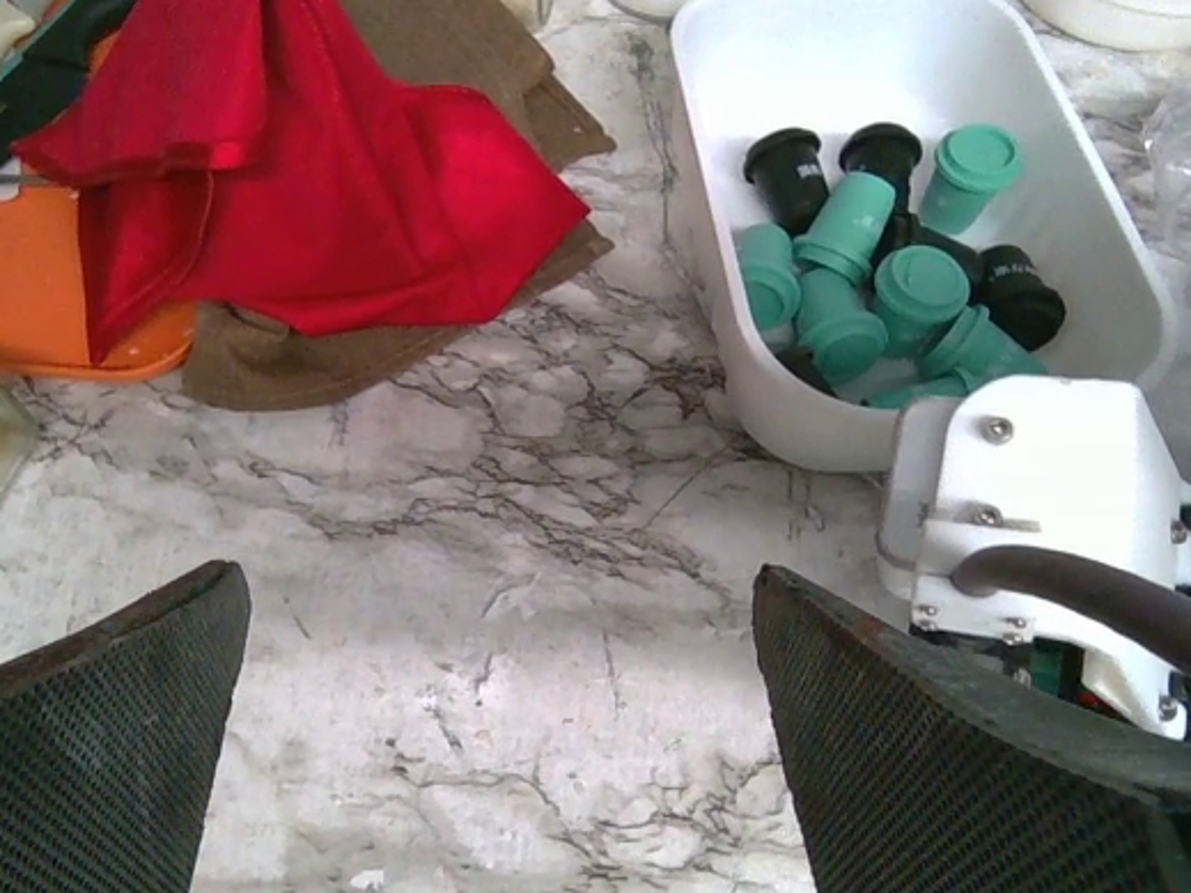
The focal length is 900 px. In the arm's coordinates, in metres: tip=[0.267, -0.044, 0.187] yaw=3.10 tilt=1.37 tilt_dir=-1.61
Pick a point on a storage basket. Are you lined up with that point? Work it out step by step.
Storage basket: pixel (712, 196)
Where the gripper would land, going straight down: (488, 774)
Gap right in the image ≈ 0.087 m
Gap up in the image ≈ 0.206 m
Image right, in the arm's axes = (cos(yaw), sin(yaw)) = (cos(3.10), sin(3.10)) = (-0.999, 0.042)
Image up, in the arm's axes = (-sin(yaw), cos(yaw)) = (-0.042, -0.999)
Move = gap right * image right + gap up * image up = 0.087 * (-0.999, 0.042) + 0.206 * (-0.042, -0.999) = (-0.096, -0.202) m
Target = tip + move = (0.267, -0.044) + (-0.096, -0.202) = (0.171, -0.246) m
Distance to move = sqrt((-0.096)^2 + (-0.202)^2) = 0.224 m
Lined up (within 0.02 m)? 0.224 >= 0.02, so no
